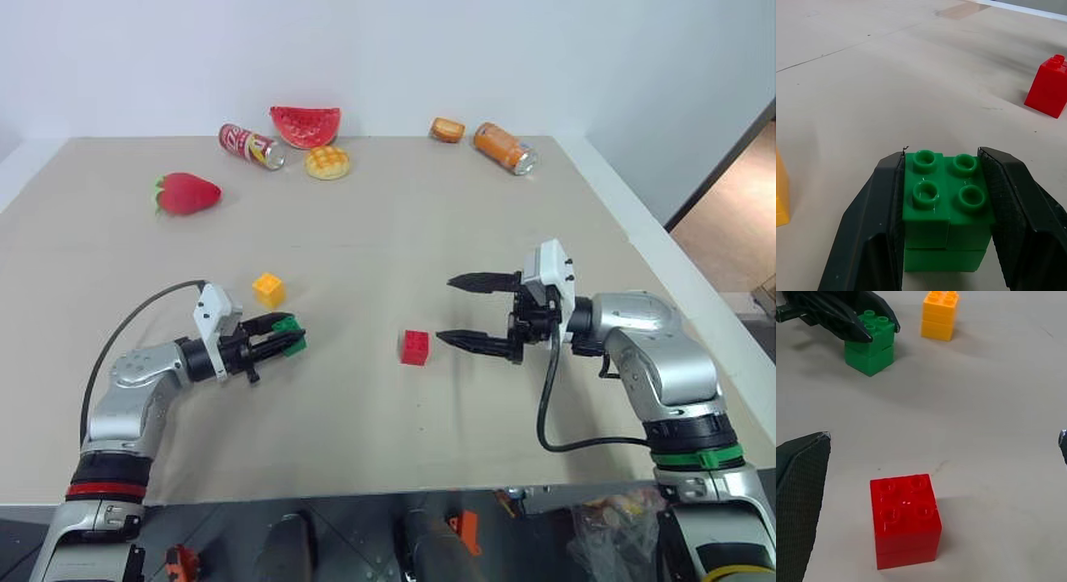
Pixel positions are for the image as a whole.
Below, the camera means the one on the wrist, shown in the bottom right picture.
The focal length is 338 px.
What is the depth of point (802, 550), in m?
0.075
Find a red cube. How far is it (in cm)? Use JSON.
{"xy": [905, 520], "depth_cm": 14.8}
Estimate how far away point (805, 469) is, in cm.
7.9
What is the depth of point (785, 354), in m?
0.300
